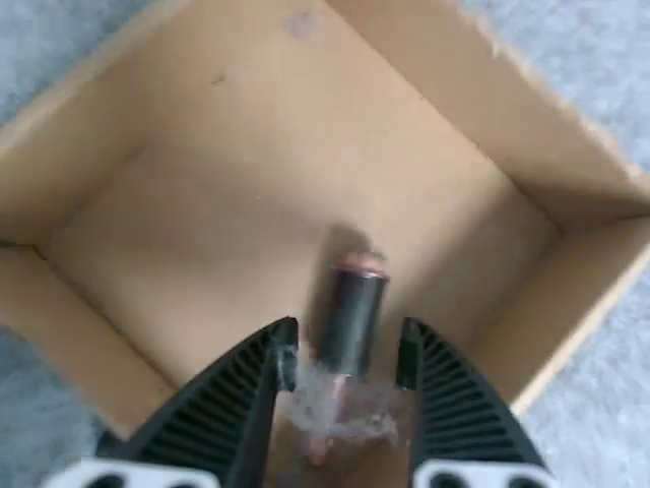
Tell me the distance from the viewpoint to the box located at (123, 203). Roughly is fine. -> approx. 0.17 metres
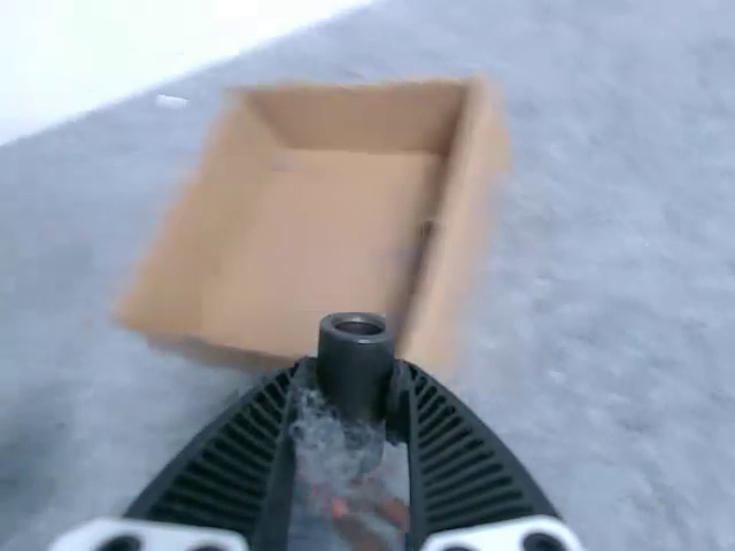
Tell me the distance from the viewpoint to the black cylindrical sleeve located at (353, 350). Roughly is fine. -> approx. 0.11 metres
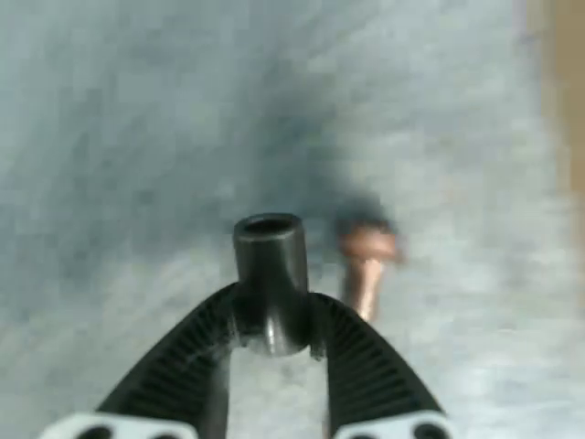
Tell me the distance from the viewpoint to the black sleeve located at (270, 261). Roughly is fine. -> approx. 0.10 metres
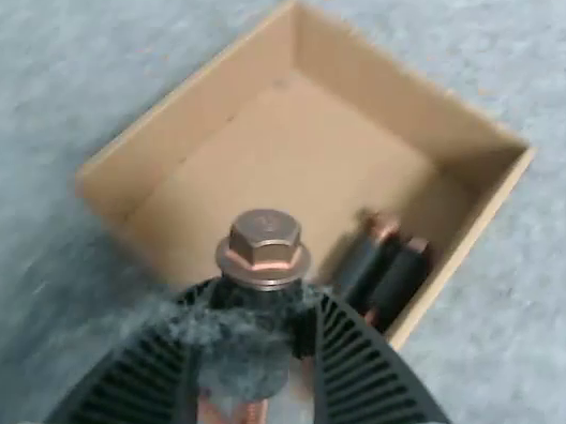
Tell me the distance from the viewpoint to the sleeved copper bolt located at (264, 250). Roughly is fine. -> approx. 0.10 metres
